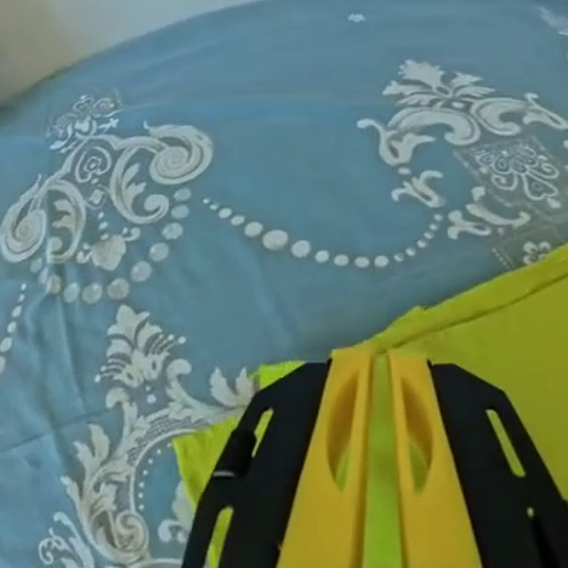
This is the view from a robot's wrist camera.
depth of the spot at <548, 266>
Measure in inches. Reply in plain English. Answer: The estimated depth of the spot at <548, 266> from the camera is 10.5in.
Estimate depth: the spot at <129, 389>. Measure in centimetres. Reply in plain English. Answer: The spot at <129, 389> sits 27.9cm from the camera.
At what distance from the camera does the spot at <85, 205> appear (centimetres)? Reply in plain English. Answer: The spot at <85, 205> lies at roughly 38.3cm from the camera.
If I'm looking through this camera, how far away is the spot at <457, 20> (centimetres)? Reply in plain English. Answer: In this image, the depth of the spot at <457, 20> is roughly 50.7cm.
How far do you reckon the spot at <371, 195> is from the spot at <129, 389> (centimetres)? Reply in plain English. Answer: The direct distance between the spot at <371, 195> and the spot at <129, 389> works out to 24.5cm.
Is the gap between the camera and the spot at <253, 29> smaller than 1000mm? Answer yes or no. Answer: Yes
